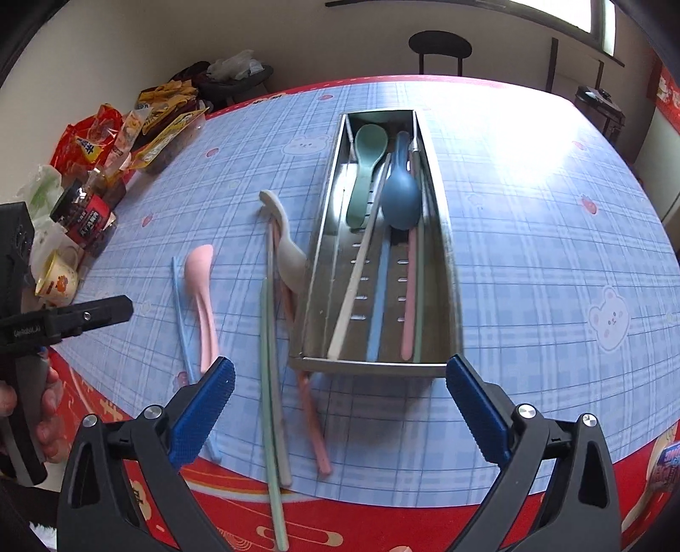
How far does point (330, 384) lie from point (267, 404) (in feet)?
0.157

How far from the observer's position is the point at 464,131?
27.2 centimetres

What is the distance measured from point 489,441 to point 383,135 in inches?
11.59

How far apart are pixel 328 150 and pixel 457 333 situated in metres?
0.265

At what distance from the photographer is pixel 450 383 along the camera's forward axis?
101mm

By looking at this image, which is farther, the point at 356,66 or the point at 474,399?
the point at 356,66

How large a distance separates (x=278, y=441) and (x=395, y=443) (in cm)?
7.9

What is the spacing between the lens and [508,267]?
18.0cm

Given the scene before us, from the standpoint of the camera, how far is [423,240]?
0.657 ft

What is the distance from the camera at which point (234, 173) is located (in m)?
0.318

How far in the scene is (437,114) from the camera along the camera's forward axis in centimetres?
30.2

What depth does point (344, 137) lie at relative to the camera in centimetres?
25.4

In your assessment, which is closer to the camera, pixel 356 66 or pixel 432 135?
pixel 432 135

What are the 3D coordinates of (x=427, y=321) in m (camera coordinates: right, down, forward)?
(0.062, 0.027, 0.173)

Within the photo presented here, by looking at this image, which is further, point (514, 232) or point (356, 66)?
point (356, 66)

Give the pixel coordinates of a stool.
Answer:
[440, 49]

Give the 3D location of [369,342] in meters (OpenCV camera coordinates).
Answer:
(0.021, 0.040, 0.172)

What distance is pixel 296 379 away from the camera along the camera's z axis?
17.6cm
